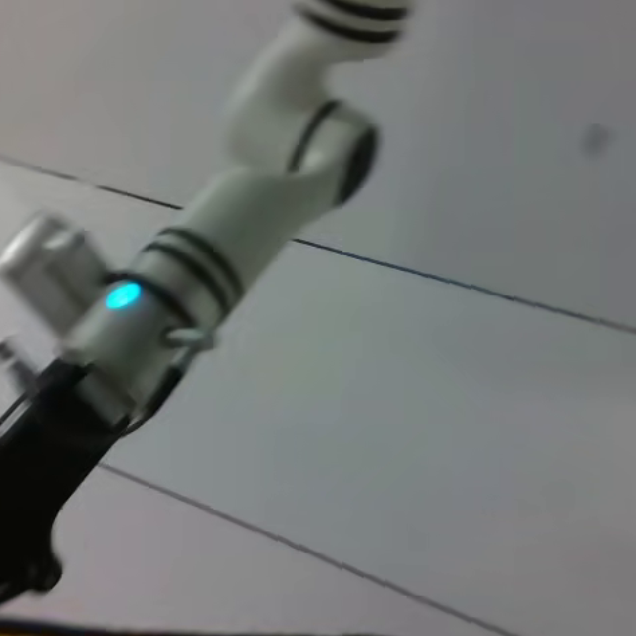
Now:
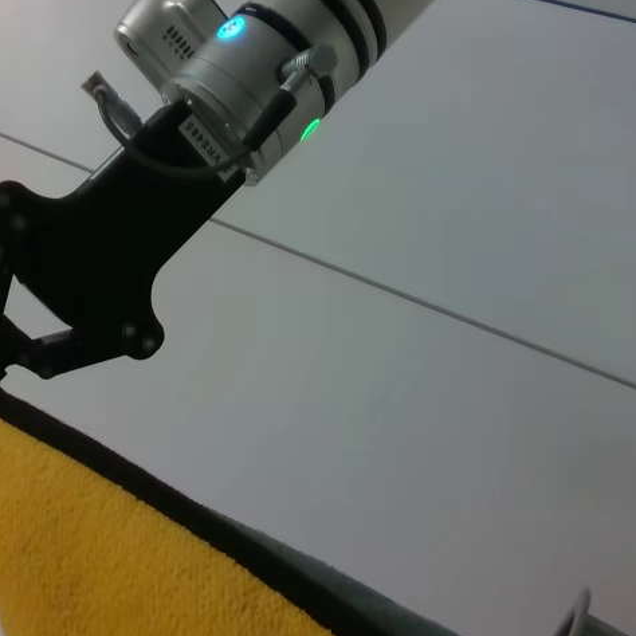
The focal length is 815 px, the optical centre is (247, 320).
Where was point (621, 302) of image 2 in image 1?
[502, 554]
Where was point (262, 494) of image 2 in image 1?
out of view
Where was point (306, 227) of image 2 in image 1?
[211, 471]
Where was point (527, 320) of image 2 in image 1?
[419, 570]
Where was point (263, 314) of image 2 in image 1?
[166, 560]
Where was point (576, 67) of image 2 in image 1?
[450, 334]
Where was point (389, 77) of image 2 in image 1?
[288, 333]
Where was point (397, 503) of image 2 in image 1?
out of view
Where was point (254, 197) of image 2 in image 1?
[161, 441]
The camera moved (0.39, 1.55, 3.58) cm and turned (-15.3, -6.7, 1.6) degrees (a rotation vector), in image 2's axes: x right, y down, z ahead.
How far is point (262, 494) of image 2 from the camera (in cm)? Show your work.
Same point in image 1: out of view, so can't triangulate
Depth ≈ 52.1 cm
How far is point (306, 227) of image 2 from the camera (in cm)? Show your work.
Same point in image 1: (211, 471)
Lens distortion: small
Without the rotation = (211, 471) rotated by (15.3, 6.7, -1.6) degrees = (308, 251)
Disparity in y = 251 − 227 = 24 px
Pixels from centre = 251 − 320 = -69 px
Depth = (focal length × move down − pixels from centre × move ahead) ÷ disparity = (815 × 1.55 − (-69) × 3.58) ÷ 24 = (1263.25 − (-247.02)) ÷ 24 = 1510.27 ÷ 24 = 62.9 cm
